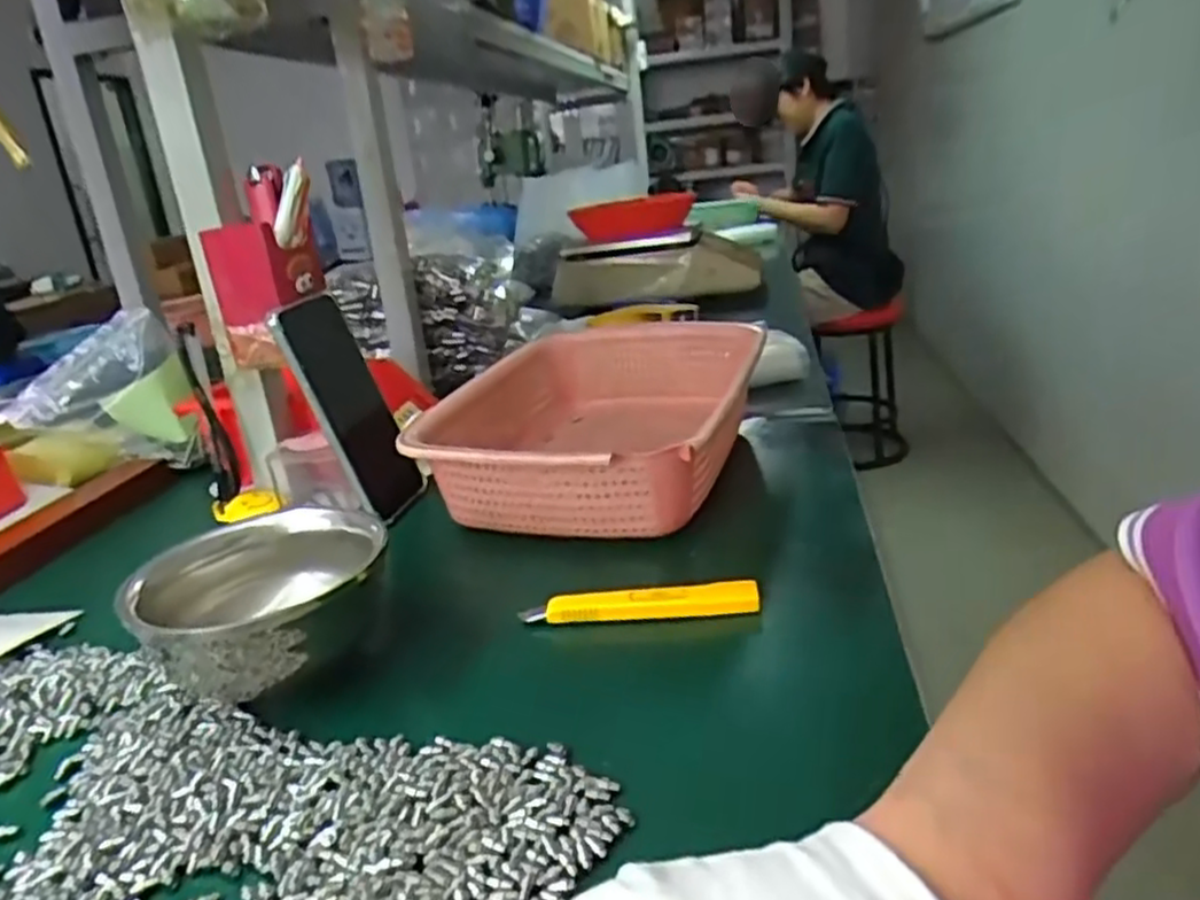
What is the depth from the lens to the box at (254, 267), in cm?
59.4
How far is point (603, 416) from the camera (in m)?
0.592
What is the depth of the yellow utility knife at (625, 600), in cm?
44.9
